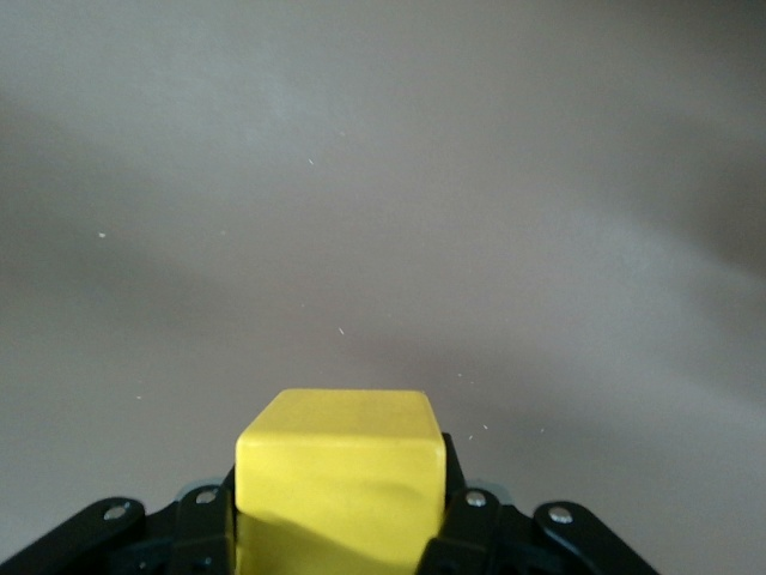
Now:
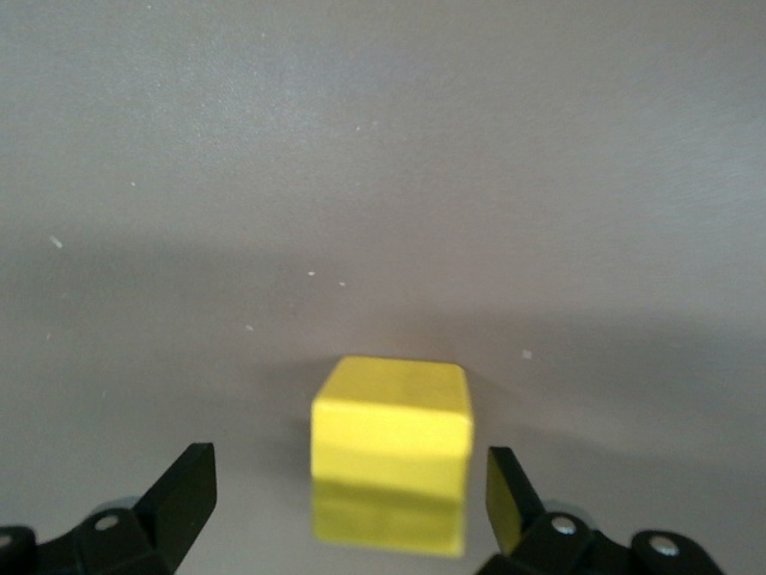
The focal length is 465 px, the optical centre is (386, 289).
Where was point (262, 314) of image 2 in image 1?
[432, 386]
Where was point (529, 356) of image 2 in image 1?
[544, 429]
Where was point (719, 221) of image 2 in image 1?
[632, 392]
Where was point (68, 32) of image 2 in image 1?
[382, 243]
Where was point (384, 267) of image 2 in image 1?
[494, 379]
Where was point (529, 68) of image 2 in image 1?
[575, 315]
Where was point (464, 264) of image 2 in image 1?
[528, 385]
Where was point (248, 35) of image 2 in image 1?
[464, 268]
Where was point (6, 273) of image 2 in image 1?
[310, 338]
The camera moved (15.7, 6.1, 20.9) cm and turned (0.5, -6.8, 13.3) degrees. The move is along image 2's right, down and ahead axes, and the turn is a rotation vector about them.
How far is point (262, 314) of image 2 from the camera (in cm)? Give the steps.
In image 1: (432, 386)
Lens distortion: small
Without the rotation = (432, 386) rotated by (-0.5, 6.8, -13.3) degrees = (511, 372)
Shift in x = 511 − 262 = 249 px
Pixels from centre = 511 − 386 = 125 px
Depth = (focal length × move right − pixels from centre × move ahead) ÷ shift = (465 × 15.7 − 125 × 20.9) ÷ 249 = (7300.5 − 2612.5) ÷ 249 = 4688 ÷ 249 = 18.8 cm
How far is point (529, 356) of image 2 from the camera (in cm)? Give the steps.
In image 1: (544, 429)
Lens distortion: small
Without the rotation = (544, 429) rotated by (-0.5, 6.8, -13.3) degrees = (639, 392)
Shift in x = 639 − 529 = 110 px
Pixels from centre = 639 − 386 = 253 px
Depth = (focal length × move right − pixels from centre × move ahead) ÷ shift = (465 × 15.7 − 253 × 20.9) ÷ 110 = (7300.5 − 5287.7) ÷ 110 = 2012.8 ÷ 110 = 18.3 cm
